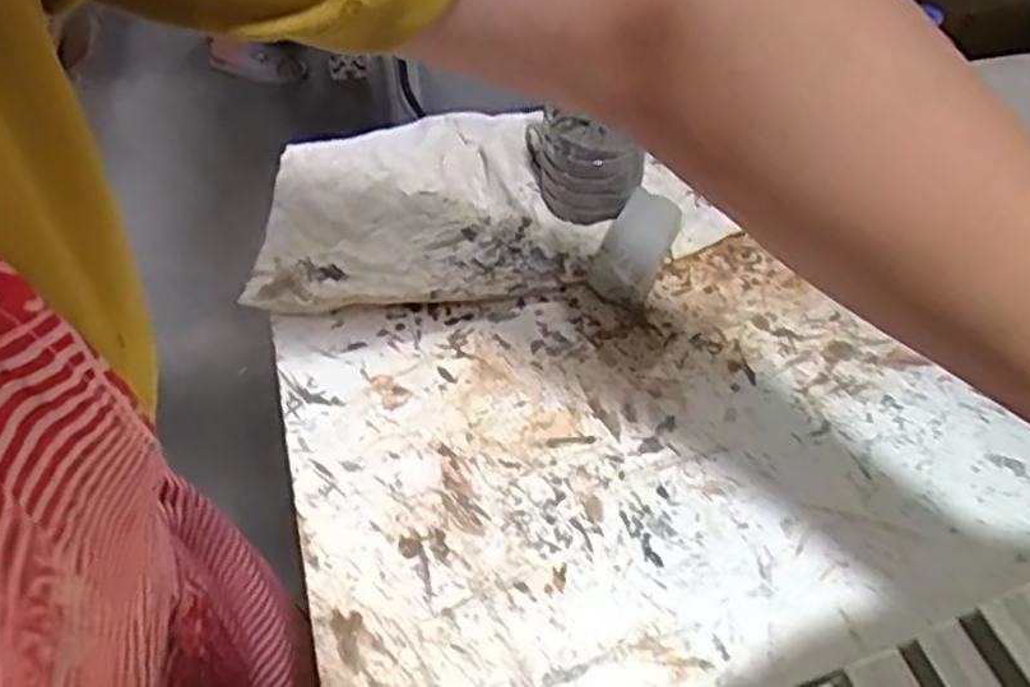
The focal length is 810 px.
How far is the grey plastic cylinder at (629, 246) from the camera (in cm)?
47.0
